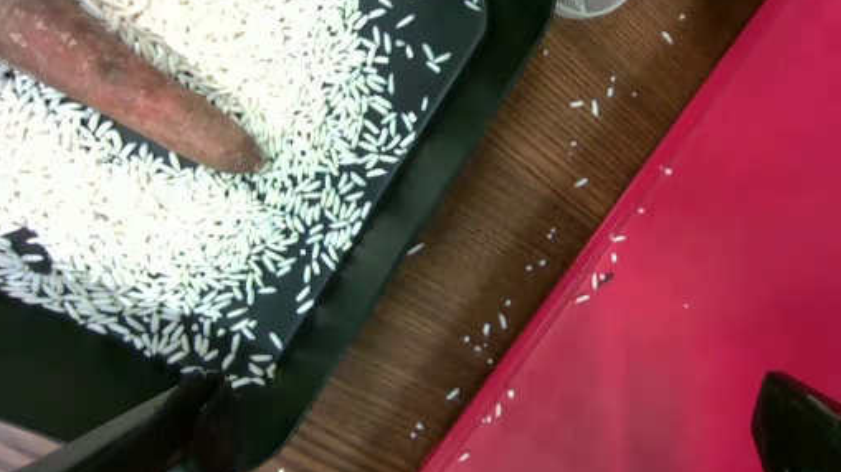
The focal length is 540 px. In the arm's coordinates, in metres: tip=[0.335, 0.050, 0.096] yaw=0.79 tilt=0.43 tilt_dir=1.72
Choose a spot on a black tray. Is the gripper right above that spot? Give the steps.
Black tray: pixel (58, 377)
Going straight down, the gripper lands at: (417, 270)
Error right in the image ~ -0.108 m
Error up in the image ~ -0.022 m
Image right, in the arm's axes = (cos(yaw), sin(yaw)) = (cos(0.79), sin(0.79)) = (0.704, 0.710)
Image up, in the arm's axes = (-sin(yaw), cos(yaw)) = (-0.710, 0.704)
Move = error right * image right + error up * image up = -0.108 * (0.704, 0.710) + (-0.022) * (-0.710, 0.704) = (-0.060, -0.092) m
Target = tip + move = (0.335, 0.050) + (-0.060, -0.092) = (0.275, -0.042) m
Length of the move = sqrt((-0.060)**2 + (-0.092)**2) = 0.110 m
Lined up (within 0.02 m)? 0.110 >= 0.02, so no
